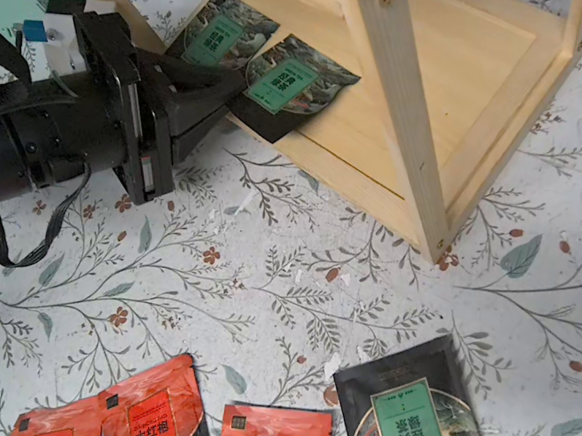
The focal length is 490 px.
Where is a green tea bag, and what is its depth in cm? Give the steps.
Position in the image: (292, 85)
Edge pixels: (242, 121), (323, 55)
Span in pixels = √((323 - 242)² + (121 - 55)²) = 104 px
True span ≈ 7.9 cm
Distance from the camera = focal length · true span / span in pixels = 490 · 7.9 / 104 = 37.2 cm
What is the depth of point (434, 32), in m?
0.37
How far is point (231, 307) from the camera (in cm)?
37.1
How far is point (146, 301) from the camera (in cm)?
39.1
